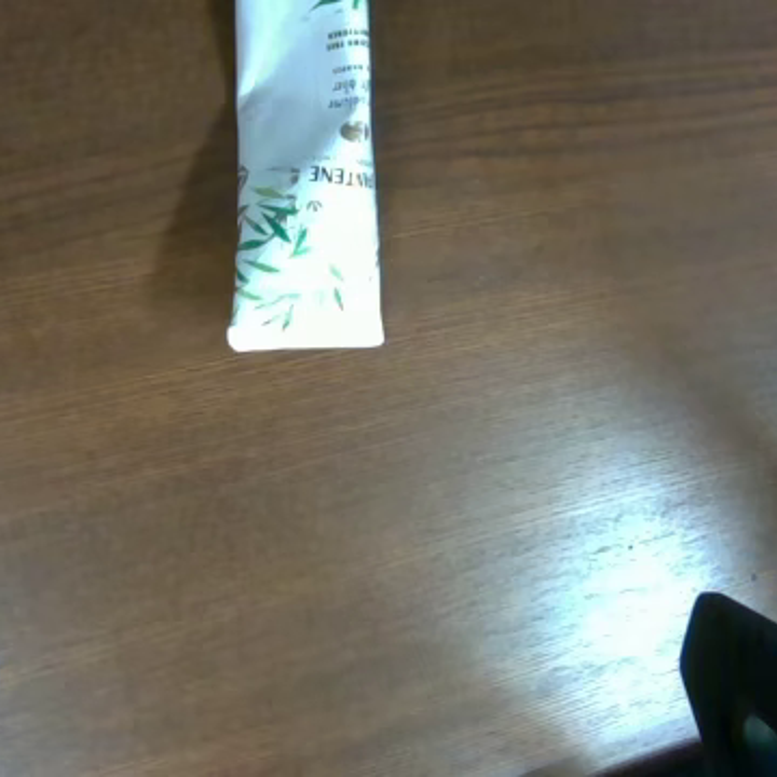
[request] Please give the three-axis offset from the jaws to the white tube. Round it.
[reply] 0 inches left, 0 inches up and 8 inches forward
